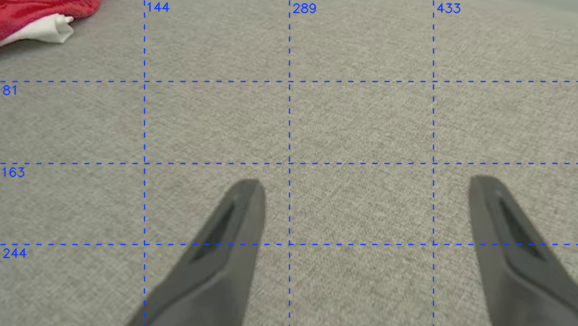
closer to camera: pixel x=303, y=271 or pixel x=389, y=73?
Should be pixel x=303, y=271.
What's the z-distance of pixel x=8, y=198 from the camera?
8.3 inches from the camera.
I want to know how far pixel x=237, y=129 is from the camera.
It's 8.7 inches away.
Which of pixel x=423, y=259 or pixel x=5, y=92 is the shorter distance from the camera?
pixel x=423, y=259
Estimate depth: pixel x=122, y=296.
Estimated at 6.4 inches.
